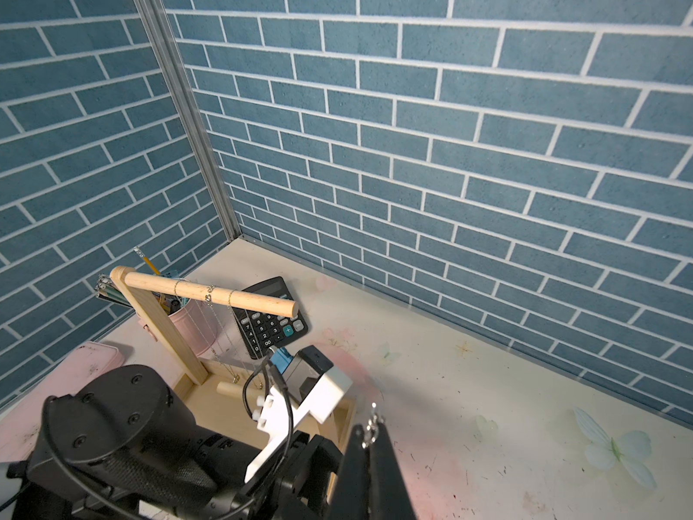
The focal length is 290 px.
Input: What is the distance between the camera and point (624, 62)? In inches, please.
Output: 11.4
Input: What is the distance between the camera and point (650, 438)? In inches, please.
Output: 17.0
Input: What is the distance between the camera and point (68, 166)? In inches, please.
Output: 21.9
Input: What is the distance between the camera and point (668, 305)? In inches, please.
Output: 15.0
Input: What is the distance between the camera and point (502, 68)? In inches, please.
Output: 13.7
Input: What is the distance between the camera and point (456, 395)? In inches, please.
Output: 19.6
